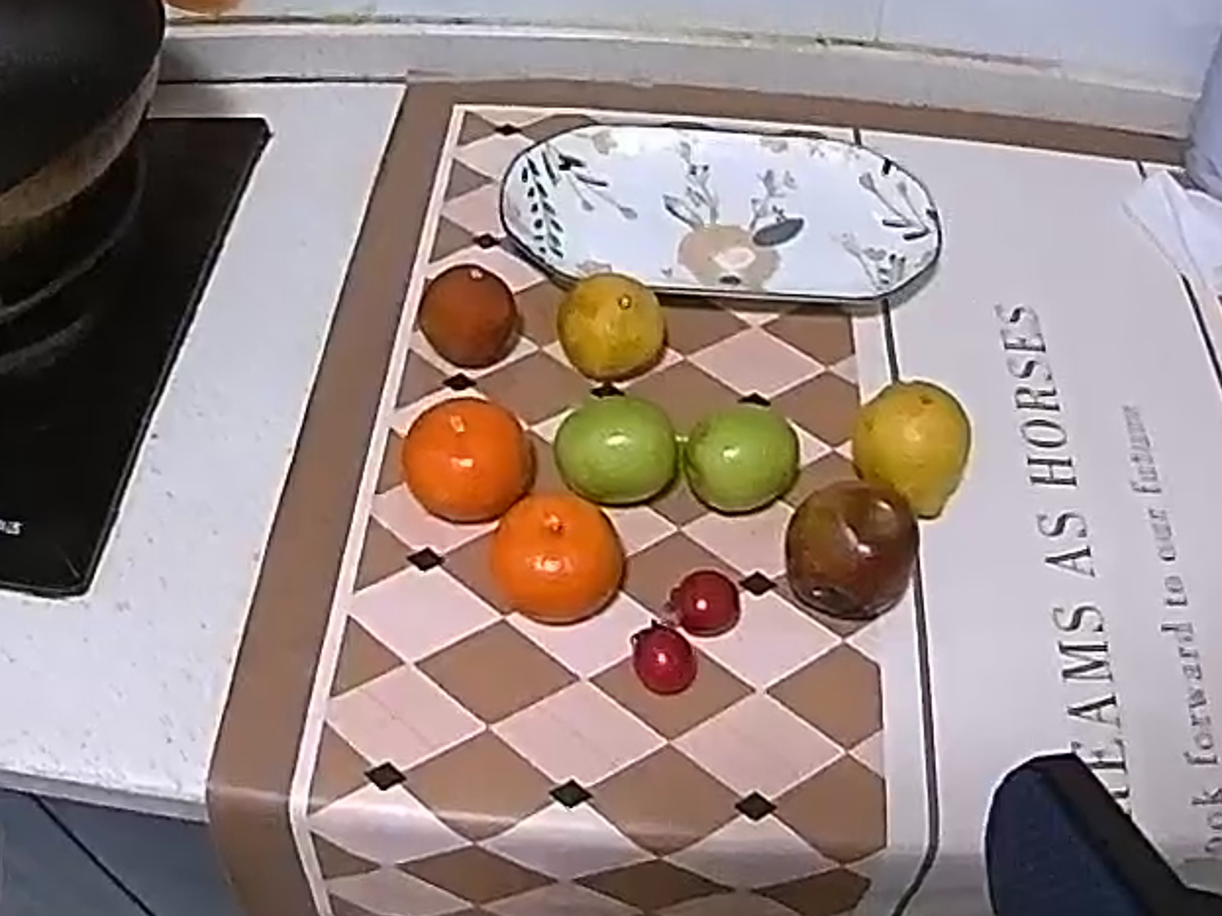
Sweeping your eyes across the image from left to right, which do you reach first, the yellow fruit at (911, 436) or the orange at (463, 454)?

the orange

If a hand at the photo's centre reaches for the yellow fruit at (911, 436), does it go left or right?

right

